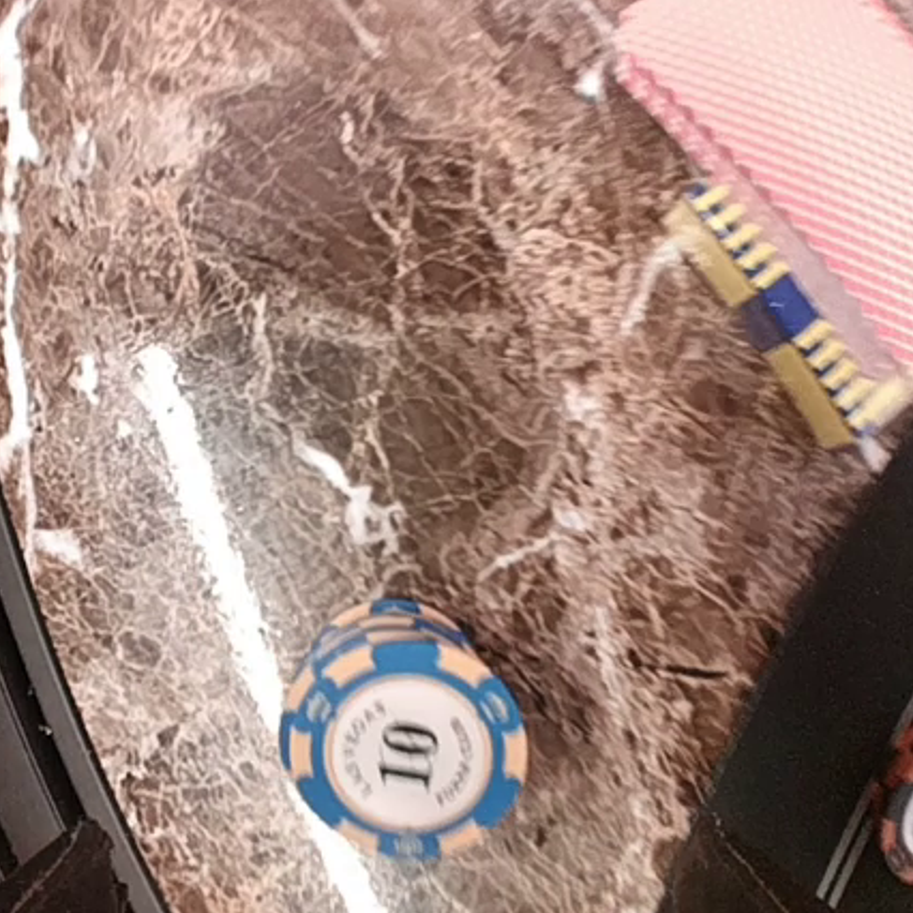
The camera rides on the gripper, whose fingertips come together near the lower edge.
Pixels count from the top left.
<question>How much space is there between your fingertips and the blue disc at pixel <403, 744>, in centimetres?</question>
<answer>2.6cm</answer>
